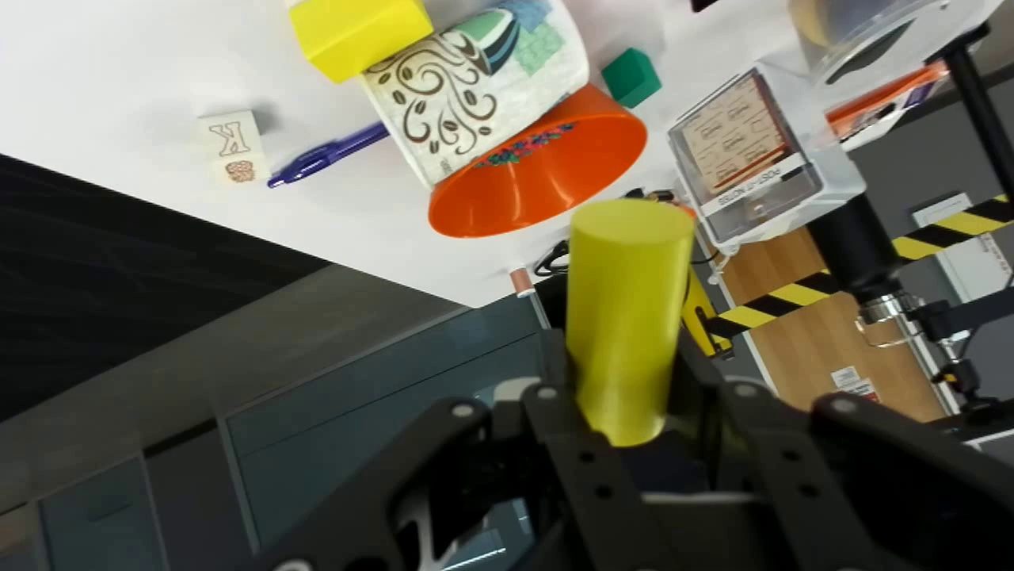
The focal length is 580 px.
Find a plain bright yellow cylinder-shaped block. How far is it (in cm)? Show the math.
Position in the image: (631, 235)
Edges: (567, 315), (678, 329)
Size in pixels = sqrt((678 - 567)**2 + (329 - 315)**2) = 112 px
Real size ~ 2.7 cm
Depth = focal length * real size / size in pixels = 580 * 2.7 / 112 = 14.0 cm
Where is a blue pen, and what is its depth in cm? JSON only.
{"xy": [333, 151], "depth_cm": 40.0}
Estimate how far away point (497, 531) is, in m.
3.547
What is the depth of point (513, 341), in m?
3.565
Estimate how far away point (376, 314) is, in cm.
306.0
